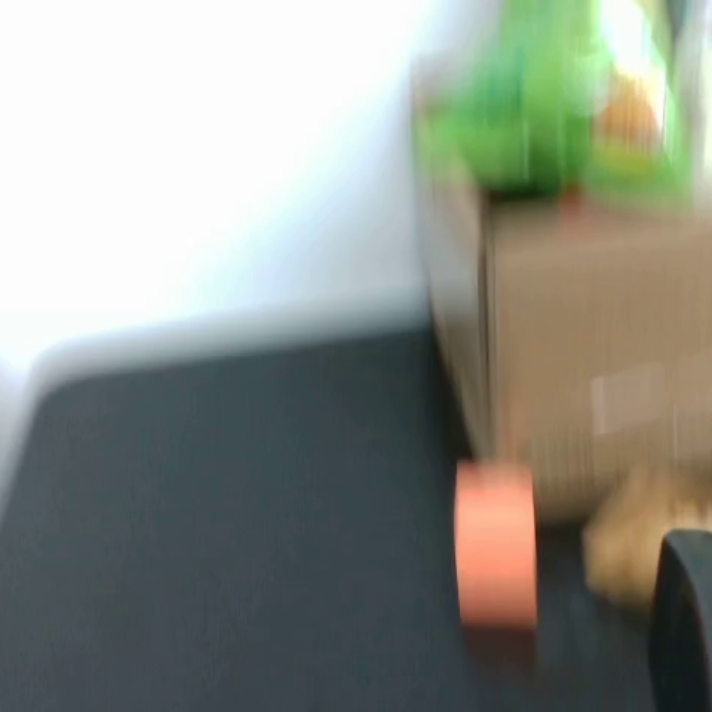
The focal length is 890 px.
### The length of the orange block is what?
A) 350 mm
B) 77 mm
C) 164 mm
B

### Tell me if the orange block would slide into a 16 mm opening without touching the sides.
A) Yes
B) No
B

